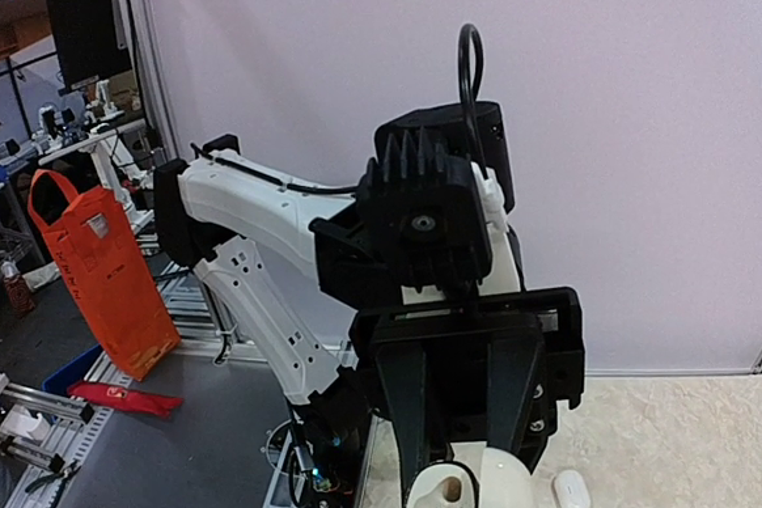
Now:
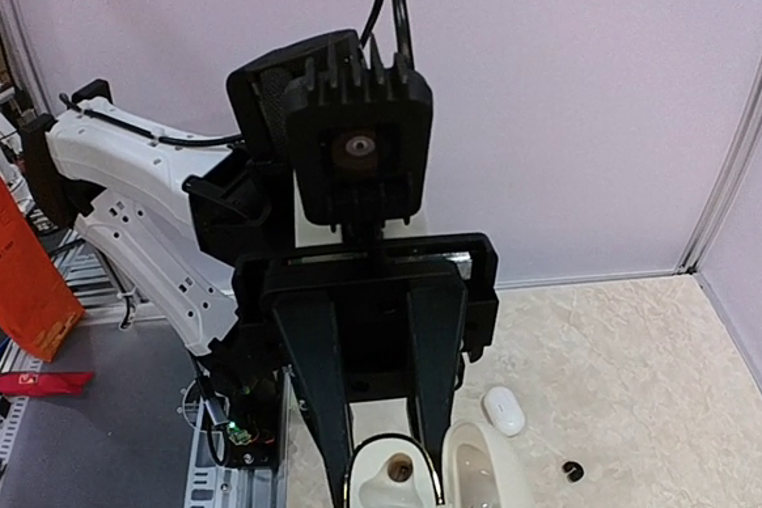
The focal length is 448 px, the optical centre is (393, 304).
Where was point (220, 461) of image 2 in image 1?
[297, 503]
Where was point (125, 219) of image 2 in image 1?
[245, 269]
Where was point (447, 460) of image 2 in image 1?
moved
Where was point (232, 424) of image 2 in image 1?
[315, 471]
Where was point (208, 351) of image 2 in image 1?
[307, 402]
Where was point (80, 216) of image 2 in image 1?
[203, 261]
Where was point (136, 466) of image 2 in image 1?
[212, 494]
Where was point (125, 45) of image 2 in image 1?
[257, 104]
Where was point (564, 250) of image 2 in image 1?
[647, 344]
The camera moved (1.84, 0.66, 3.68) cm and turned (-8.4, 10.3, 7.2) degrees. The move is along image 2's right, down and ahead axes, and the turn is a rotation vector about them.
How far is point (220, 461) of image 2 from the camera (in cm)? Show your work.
In image 1: (297, 503)
Lens distortion: too large to triangulate
Depth ≈ 49.0 cm
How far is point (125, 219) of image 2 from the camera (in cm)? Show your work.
In image 1: (245, 269)
Lens distortion: too large to triangulate
Depth ≈ 37.6 cm
